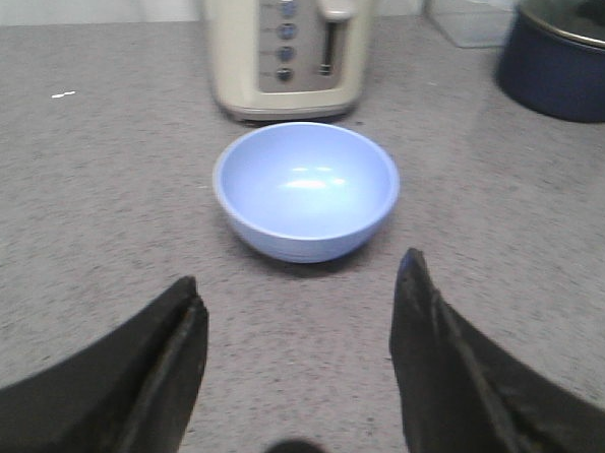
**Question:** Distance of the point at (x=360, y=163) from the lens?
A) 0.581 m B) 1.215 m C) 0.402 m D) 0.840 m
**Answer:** C)

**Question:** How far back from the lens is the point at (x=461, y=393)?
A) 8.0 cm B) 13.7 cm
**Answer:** A)

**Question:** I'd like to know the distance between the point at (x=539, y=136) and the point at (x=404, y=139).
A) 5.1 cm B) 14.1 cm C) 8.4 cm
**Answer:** B)

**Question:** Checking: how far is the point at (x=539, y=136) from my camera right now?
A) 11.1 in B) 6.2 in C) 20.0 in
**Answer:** C)

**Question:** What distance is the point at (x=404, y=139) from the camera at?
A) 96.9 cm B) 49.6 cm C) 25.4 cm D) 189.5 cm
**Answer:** B)

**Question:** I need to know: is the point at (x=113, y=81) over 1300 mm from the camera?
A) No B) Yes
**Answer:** A)

